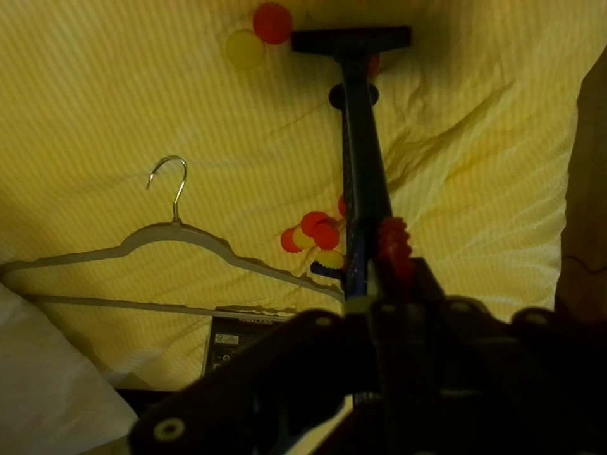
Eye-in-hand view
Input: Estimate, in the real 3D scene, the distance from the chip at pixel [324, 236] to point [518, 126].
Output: 22.3 cm.
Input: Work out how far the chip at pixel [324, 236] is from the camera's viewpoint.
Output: 51.2 cm.
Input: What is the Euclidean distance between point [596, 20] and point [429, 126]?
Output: 17.3 cm.
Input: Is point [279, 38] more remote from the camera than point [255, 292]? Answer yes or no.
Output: No.
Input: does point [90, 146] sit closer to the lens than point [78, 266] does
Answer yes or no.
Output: Yes.
